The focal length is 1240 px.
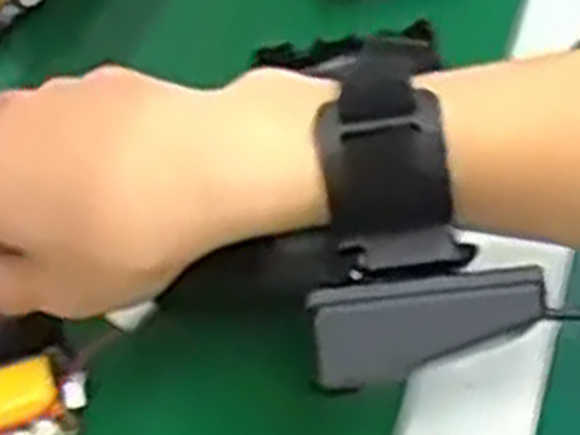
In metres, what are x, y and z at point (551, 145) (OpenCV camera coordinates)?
(0.070, -0.019, 0.330)

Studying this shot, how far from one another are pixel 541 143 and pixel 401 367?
76 mm

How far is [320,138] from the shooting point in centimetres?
34.1

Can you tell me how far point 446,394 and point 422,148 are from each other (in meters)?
0.111

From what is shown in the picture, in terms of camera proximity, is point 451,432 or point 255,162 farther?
point 451,432

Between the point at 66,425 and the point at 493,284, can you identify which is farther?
the point at 66,425

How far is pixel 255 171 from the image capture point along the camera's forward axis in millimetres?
342

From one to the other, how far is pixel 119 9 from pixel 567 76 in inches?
15.70

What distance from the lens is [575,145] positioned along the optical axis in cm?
32.8

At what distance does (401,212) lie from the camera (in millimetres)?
350

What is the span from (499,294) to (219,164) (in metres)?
0.089

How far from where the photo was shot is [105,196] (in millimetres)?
350

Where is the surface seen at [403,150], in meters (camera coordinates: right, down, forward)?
(0.031, -0.018, 0.340)

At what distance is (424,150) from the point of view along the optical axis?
13.30 inches

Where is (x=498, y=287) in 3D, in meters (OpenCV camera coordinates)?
(0.060, 0.020, 0.356)

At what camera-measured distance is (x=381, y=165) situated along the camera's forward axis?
0.345 m

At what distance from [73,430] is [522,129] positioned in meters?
0.191

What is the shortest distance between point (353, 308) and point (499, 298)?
0.142 ft

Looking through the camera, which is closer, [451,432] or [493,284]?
[493,284]

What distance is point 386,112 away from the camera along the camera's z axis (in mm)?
337

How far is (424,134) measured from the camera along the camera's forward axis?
337 millimetres
